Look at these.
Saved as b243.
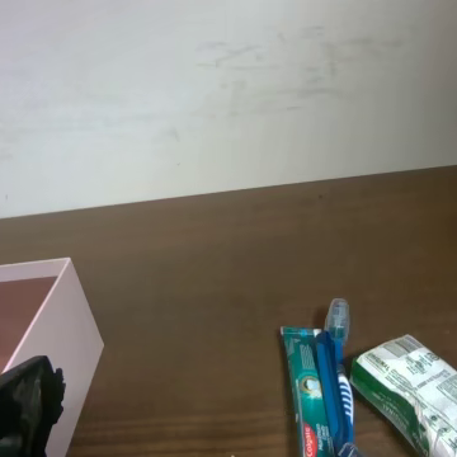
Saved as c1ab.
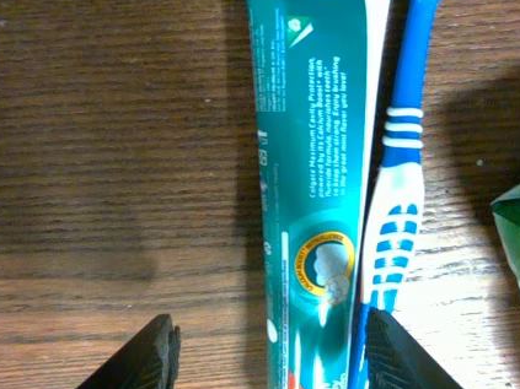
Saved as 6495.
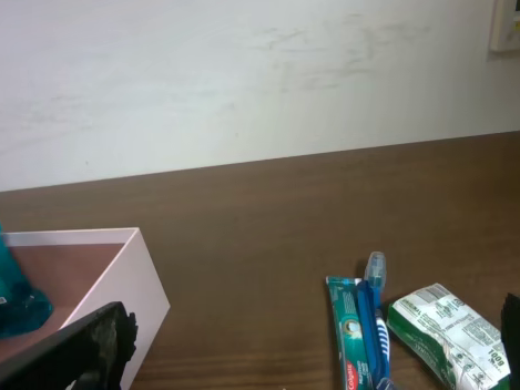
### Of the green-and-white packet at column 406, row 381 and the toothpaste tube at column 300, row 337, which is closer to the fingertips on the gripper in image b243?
the green-and-white packet

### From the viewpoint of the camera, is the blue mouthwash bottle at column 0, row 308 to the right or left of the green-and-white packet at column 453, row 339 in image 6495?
left

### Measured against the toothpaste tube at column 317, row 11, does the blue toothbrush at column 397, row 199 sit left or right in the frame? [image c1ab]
right

